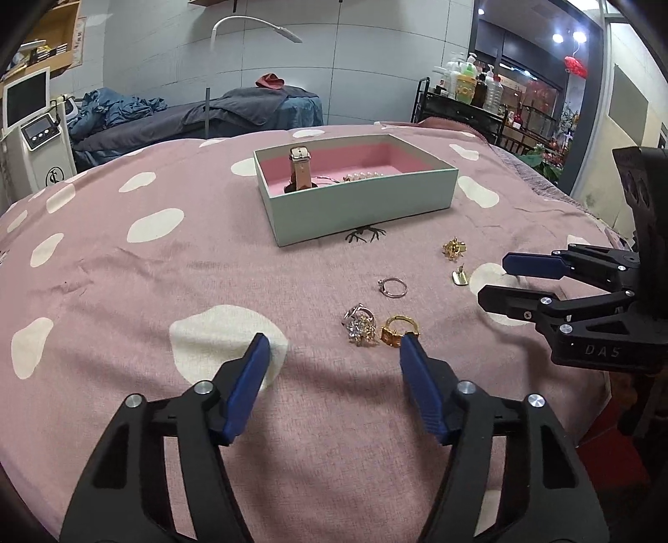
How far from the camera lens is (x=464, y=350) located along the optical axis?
13.5 cm

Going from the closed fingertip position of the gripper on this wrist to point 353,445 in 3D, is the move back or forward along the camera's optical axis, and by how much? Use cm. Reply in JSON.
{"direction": "back", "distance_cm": 3.2}

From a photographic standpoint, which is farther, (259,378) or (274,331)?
(274,331)

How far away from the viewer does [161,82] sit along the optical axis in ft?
4.035

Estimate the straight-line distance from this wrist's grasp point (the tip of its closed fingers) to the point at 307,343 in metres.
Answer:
0.017

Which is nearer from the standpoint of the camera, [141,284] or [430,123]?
[141,284]

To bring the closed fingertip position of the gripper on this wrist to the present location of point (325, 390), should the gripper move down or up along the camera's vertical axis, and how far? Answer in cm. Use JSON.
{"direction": "down", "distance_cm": 2.4}

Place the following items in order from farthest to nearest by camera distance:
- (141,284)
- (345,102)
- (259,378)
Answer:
(345,102), (141,284), (259,378)

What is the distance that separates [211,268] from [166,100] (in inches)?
82.72

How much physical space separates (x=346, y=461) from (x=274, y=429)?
36mm

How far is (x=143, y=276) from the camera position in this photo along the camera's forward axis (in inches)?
6.65

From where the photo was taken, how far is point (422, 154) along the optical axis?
0.280 meters

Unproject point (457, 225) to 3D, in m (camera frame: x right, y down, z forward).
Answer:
(0.129, -0.046, 0.243)

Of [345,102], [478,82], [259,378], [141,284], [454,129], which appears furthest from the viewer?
[345,102]

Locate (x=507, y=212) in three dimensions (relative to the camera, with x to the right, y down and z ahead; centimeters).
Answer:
(22.1, -7.3, 26.7)

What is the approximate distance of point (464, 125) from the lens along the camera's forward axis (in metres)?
0.549

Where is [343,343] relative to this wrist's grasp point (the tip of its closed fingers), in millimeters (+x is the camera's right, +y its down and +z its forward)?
(6, 7, 11)

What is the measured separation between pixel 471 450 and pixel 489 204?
0.316 m

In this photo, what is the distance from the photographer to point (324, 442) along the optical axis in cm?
9.8

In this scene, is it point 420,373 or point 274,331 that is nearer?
point 420,373

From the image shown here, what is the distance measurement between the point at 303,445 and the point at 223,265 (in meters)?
0.144

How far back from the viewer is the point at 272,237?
22.6cm

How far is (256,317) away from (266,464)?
87mm

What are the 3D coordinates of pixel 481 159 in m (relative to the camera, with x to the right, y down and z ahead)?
(0.289, -0.214, 0.408)

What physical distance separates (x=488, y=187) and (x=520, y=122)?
15.126 feet

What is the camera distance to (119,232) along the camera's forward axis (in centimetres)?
20.9

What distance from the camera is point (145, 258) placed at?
0.183m
